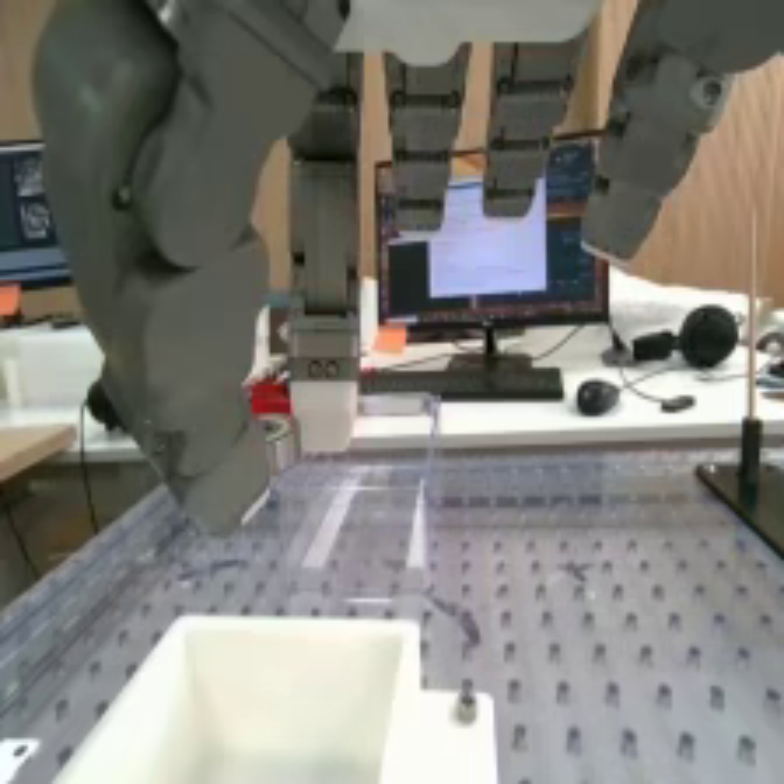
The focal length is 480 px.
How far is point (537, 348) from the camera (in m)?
1.265
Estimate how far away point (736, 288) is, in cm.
237.6
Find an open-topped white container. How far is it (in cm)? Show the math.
Location: (285, 673)
Endpoints: (117, 700), (491, 700)
Size in pixels = 491 - 117 = 374 px
True size ~ 15.6 cm
Depth = focal length * true size / size in pixels = 480 * 15.6 / 374 = 20.0 cm
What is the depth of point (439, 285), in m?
1.140
